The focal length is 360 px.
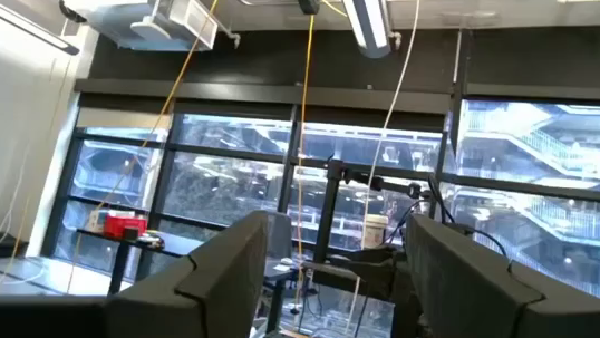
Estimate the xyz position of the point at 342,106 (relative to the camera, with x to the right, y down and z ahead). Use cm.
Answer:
(41.9, -61.2, 352.6)

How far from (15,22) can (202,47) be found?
211.2 centimetres

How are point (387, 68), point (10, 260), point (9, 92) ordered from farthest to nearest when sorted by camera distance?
1. point (9, 92)
2. point (10, 260)
3. point (387, 68)

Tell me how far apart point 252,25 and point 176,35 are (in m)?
0.79

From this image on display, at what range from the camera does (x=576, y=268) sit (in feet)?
9.15

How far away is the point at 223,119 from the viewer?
4021 millimetres

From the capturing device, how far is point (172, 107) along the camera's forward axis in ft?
14.09

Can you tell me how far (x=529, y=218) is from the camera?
2.95 metres

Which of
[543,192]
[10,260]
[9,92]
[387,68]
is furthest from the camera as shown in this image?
[9,92]

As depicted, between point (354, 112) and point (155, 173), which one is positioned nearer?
point (354, 112)

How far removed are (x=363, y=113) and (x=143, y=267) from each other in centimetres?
292.7

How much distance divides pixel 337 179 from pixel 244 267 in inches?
53.33

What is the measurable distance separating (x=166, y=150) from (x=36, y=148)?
1.99m

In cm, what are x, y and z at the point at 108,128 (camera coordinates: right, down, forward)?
(-243.7, -51.3, 458.3)

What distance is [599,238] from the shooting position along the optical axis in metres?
2.77

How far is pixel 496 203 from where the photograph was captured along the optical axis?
304.1cm

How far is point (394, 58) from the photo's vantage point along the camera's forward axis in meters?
3.41

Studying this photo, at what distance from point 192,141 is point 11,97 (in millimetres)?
2611

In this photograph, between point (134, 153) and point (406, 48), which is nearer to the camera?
point (406, 48)

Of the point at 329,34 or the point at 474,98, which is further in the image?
the point at 329,34

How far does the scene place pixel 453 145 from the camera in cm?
320.1

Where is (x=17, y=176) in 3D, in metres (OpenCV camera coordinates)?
(-3.700, 0.101, 4.698)

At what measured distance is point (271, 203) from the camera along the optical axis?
12.036ft
